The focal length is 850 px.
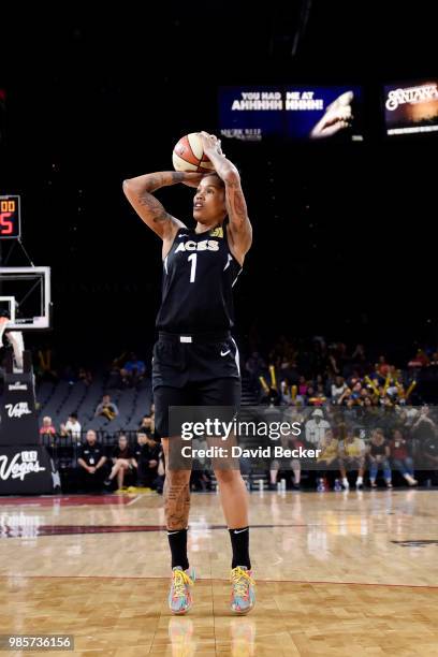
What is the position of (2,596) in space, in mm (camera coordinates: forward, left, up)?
(4484, 1139, -1411)

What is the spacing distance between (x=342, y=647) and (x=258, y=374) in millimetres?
19559

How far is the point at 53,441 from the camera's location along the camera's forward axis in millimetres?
17578

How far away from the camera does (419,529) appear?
845 centimetres

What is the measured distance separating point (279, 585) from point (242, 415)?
1309 centimetres

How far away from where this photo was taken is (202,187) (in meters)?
4.62

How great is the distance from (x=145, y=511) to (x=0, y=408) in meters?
4.83

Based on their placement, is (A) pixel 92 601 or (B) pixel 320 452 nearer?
(A) pixel 92 601

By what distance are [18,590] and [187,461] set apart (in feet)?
4.15

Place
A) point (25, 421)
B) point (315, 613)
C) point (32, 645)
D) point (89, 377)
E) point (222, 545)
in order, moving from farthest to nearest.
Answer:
1. point (89, 377)
2. point (25, 421)
3. point (222, 545)
4. point (315, 613)
5. point (32, 645)

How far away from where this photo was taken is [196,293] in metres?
4.37

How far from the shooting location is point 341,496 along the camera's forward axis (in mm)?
14102

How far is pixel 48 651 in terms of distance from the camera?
3.19 metres

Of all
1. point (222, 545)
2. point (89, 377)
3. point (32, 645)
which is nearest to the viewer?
point (32, 645)

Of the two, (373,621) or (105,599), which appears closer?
(373,621)

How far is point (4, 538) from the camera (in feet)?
26.6

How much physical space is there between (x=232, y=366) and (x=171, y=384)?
1.09ft

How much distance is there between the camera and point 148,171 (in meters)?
22.8

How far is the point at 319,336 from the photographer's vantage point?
27.3m

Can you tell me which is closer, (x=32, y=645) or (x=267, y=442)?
(x=32, y=645)

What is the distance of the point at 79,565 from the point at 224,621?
2.38 metres

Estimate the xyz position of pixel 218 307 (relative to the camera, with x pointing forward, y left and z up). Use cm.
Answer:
(438, 0, 11)

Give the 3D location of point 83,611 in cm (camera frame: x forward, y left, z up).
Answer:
(402, 64, -134)
